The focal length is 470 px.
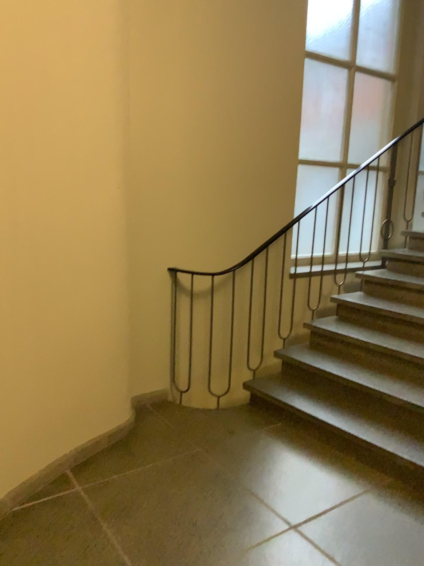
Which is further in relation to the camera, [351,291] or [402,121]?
[402,121]

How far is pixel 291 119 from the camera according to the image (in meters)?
3.53

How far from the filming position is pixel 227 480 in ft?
7.64

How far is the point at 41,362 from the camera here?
217cm

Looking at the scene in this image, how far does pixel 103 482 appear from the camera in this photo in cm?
226

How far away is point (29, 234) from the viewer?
202 cm

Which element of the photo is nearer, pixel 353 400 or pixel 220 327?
pixel 353 400

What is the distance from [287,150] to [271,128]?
215mm

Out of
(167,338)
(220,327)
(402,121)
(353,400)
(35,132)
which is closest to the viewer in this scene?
(35,132)

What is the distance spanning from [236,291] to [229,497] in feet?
5.20

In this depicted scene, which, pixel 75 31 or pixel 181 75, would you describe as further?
pixel 181 75

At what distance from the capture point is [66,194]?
2.18 m

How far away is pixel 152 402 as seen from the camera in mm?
3117

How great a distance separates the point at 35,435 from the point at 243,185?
2.10m

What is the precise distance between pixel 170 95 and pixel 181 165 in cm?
43

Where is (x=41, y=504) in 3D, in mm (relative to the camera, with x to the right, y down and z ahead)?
(-749, 1005, 2082)

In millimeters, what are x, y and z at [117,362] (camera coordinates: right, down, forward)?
(-531, 484, 2654)

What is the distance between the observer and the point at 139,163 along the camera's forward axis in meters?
2.80

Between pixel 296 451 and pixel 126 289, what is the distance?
130cm

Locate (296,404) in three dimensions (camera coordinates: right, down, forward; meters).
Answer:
(0.51, 0.77, 2.85)

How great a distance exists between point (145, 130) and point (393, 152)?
283cm

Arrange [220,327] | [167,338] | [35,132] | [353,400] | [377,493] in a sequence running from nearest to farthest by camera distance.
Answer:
[35,132]
[377,493]
[353,400]
[167,338]
[220,327]

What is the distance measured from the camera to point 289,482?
2330mm
